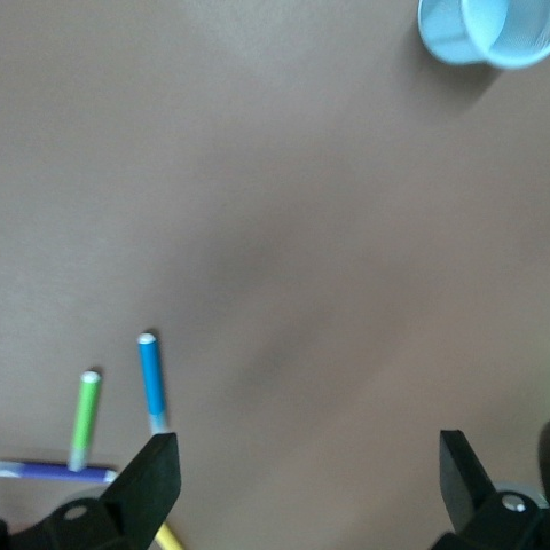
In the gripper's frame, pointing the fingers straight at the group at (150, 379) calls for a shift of 18.6 cm left and 8.5 cm down.
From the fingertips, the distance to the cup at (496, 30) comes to 38.7 cm.
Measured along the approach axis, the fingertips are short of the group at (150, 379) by 30.0 cm.
